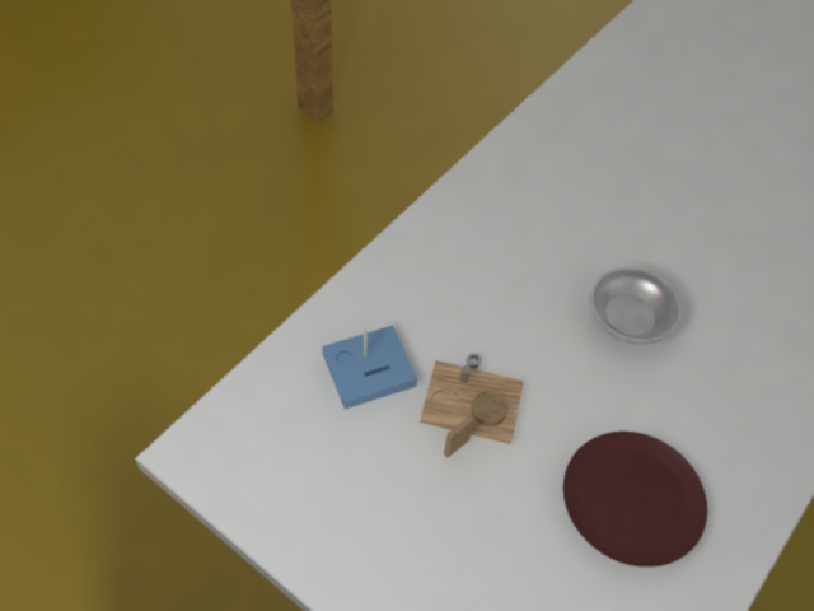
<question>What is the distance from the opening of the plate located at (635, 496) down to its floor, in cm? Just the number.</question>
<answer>0.8</answer>
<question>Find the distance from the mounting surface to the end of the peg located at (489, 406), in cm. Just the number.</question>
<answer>1.1</answer>
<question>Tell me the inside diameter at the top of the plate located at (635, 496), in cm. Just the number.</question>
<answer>15.5</answer>
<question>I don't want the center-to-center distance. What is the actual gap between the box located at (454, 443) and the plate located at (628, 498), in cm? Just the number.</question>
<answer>11.1</answer>
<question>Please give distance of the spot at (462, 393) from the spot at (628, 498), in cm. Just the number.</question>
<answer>21.7</answer>
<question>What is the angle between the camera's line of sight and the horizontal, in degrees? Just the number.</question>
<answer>55</answer>
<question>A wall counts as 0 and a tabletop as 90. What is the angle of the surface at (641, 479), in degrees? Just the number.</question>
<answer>90</answer>
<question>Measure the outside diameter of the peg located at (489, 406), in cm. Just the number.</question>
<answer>4.1</answer>
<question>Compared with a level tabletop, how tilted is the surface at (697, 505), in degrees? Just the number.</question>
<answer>24</answer>
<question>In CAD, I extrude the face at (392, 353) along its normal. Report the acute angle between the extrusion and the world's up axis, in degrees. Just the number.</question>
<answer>0</answer>
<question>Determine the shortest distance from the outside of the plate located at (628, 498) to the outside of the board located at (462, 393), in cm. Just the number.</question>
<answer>6.6</answer>
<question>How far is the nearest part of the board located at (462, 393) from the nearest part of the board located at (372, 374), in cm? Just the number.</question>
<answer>1.4</answer>
